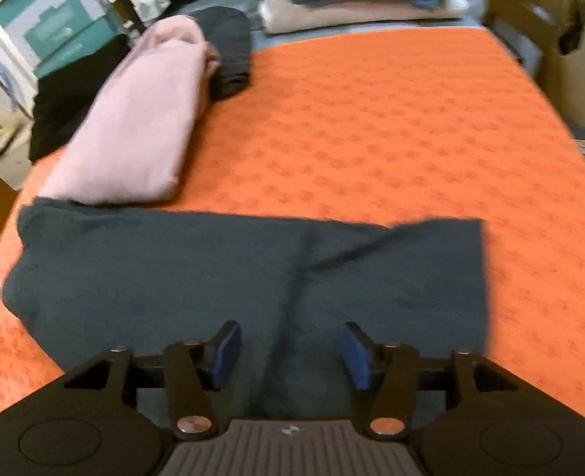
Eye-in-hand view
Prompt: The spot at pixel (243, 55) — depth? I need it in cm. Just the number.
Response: 36.7

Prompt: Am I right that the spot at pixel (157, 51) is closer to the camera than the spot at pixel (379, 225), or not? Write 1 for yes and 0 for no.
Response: 0

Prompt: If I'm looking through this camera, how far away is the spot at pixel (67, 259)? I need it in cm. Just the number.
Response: 26.9

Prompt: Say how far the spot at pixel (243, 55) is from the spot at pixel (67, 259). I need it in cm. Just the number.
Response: 31.3

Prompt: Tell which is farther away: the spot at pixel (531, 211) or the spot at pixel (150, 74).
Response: spot at pixel (150, 74)

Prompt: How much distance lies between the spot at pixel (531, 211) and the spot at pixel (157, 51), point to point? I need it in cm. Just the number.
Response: 41.0

